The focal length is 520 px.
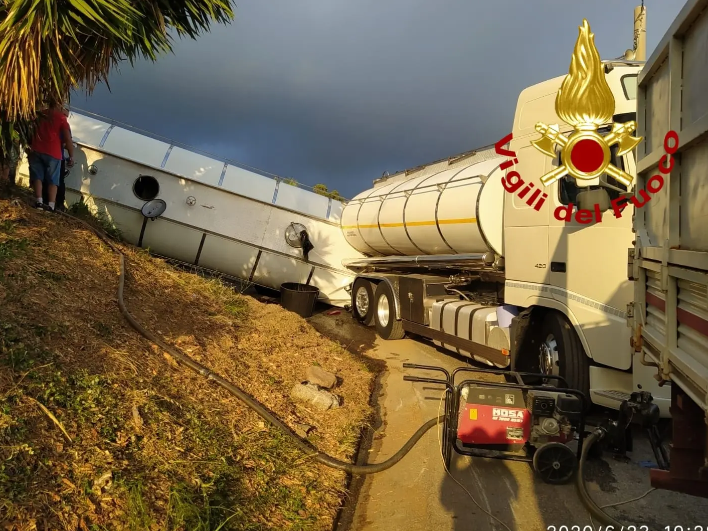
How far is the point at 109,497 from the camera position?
284 centimetres

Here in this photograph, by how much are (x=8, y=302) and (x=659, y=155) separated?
16.0 feet

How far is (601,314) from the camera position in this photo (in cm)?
517

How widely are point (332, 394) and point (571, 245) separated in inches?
118

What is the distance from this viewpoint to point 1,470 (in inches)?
103

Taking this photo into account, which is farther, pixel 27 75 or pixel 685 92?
pixel 27 75

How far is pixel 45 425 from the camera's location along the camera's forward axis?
3.06m

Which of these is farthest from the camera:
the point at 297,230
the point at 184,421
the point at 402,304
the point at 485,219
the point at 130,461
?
the point at 297,230

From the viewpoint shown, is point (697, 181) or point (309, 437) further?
point (309, 437)

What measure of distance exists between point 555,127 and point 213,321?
4.79 meters

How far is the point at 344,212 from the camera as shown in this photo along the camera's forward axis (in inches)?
464

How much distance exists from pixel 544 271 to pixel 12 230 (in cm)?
591

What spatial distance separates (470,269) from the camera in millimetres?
7566

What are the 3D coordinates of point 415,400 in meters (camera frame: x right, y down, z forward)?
(0.74, 1.61, 6.24)

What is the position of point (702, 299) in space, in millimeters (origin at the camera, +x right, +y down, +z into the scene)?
(1609, 157, 2457)

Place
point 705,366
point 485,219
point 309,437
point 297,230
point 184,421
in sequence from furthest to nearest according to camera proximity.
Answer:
point 297,230, point 485,219, point 309,437, point 184,421, point 705,366

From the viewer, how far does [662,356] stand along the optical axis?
3050 millimetres

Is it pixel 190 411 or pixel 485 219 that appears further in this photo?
pixel 485 219

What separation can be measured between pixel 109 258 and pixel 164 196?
4245 millimetres

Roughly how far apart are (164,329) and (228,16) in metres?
4.10

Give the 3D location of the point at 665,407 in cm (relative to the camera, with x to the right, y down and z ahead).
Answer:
(281, 129, 480)

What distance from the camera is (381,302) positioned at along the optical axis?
10.3 m

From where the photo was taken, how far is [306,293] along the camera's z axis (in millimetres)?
10860
